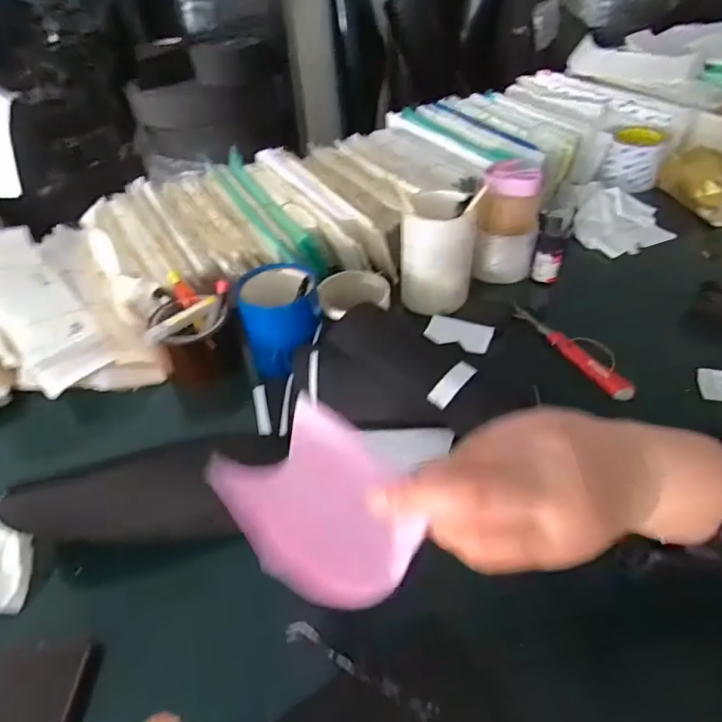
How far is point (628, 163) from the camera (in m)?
0.774
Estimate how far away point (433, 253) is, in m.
0.558
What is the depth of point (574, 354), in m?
0.547
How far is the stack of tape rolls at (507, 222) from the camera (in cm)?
63.7
